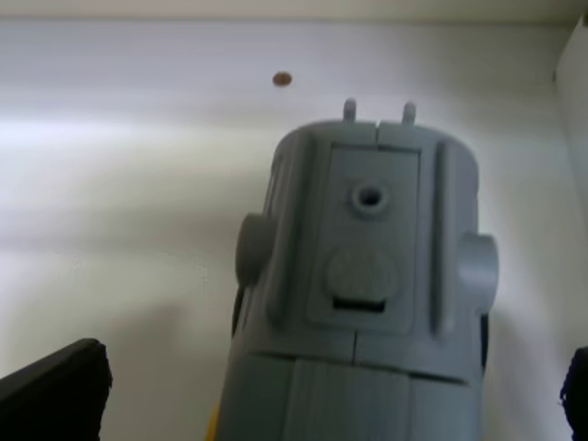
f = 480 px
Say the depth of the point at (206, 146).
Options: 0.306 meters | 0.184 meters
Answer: 0.184 meters
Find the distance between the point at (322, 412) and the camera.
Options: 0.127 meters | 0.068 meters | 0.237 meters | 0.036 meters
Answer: 0.068 meters
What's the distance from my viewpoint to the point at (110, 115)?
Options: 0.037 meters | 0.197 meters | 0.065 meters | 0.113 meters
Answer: 0.197 meters
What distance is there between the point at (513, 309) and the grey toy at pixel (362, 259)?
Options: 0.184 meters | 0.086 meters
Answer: 0.086 meters
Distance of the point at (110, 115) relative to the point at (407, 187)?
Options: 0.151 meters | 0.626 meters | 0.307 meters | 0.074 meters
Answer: 0.151 meters
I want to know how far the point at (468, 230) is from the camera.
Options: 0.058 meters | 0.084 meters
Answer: 0.084 meters
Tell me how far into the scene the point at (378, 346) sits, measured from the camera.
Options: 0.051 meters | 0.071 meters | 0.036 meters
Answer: 0.071 meters
